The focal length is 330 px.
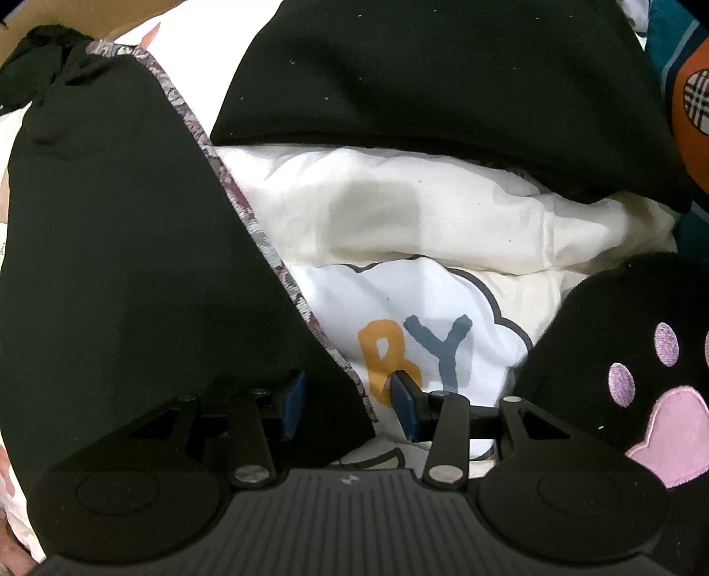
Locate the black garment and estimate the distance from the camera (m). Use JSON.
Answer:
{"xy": [115, 248], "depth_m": 0.173}

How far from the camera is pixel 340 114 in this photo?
0.148 metres

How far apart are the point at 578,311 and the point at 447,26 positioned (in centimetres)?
15.2

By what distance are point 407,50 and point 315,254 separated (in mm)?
114

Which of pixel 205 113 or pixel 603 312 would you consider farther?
pixel 205 113

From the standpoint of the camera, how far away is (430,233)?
0.153 meters

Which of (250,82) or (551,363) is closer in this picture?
(551,363)

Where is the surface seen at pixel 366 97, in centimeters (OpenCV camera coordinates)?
(0.7, -9.7, 13.8)

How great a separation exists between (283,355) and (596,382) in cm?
14.5

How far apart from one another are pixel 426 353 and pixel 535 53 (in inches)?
6.19

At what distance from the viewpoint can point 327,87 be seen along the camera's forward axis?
0.472ft

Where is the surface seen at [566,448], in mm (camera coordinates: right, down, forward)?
(48, 34, 57)

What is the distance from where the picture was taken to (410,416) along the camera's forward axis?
0.097 meters

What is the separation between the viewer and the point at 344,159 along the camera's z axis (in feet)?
0.523

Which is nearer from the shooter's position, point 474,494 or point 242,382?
point 474,494

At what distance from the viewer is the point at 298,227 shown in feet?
0.554

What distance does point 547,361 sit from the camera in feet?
0.442

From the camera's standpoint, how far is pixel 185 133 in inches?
6.80
